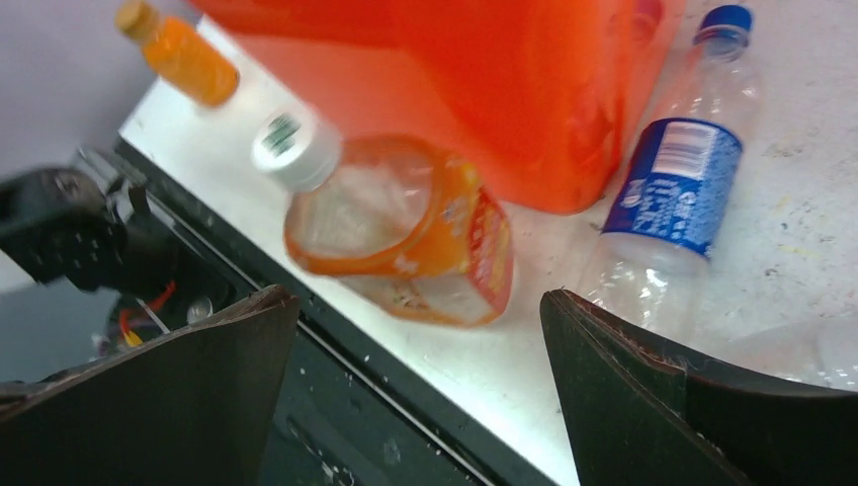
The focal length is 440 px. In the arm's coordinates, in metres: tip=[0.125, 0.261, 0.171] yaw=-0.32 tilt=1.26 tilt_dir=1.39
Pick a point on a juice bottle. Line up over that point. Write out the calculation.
Juice bottle: at (398, 225)
Where the gripper would land: (519, 350)
Offset right in the image ≈ -0.015 m
Offset up in the image ≈ 0.034 m
Image right, in the arm's axes = (cos(yaw), sin(yaw)) = (cos(-0.32), sin(-0.32)) = (0.949, -0.315)
Image up, in the arm's axes = (-sin(yaw), cos(yaw)) = (0.315, 0.949)
Move = offset right * image right + offset up * image up = -0.015 * (0.949, -0.315) + 0.034 * (0.315, 0.949) = (-0.004, 0.037) m
New position = tip + move = (0.125, 0.261) + (-0.004, 0.037) = (0.121, 0.298) m
Length of the move = sqrt((-0.004)^2 + 0.037^2) = 0.037 m
Lined up before moving (within 0.02 m)? 0.037 >= 0.02, so no
